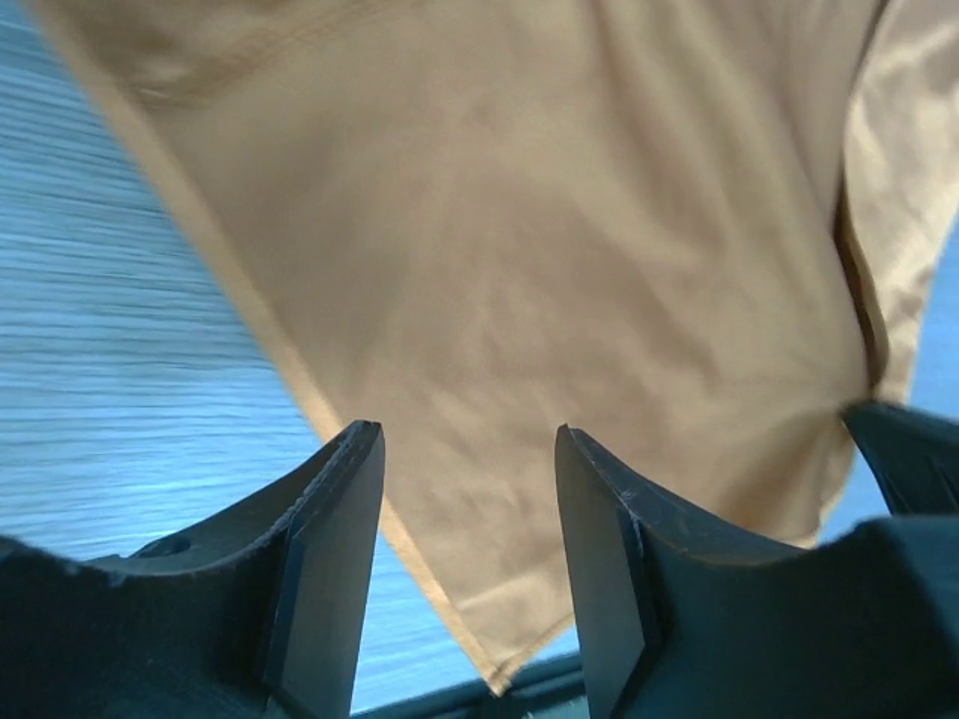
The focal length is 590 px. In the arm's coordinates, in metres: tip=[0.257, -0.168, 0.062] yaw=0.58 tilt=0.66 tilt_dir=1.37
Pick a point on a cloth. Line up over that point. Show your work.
Cloth: at (651, 223)
Going straight down, the gripper lands at: (393, 362)
Error right in the picture: about 0.102 m
Error up in the picture: about 0.036 m
Picture right, in the arm's axes = (cos(yaw), sin(yaw)) = (cos(0.58), sin(0.58)) = (0.836, 0.548)
Picture up, in the arm's axes = (-sin(yaw), cos(yaw)) = (-0.548, 0.836)
Move = error right * picture right + error up * picture up = 0.102 * (0.836, 0.548) + 0.036 * (-0.548, 0.836) = (0.066, 0.086) m
Target = tip + move = (0.257, -0.168) + (0.066, 0.086) = (0.323, -0.082) m
Distance to move = sqrt(0.066^2 + 0.086^2) = 0.108 m
Lined up to begin with (within 0.02 m)? 0.108 >= 0.02, so no
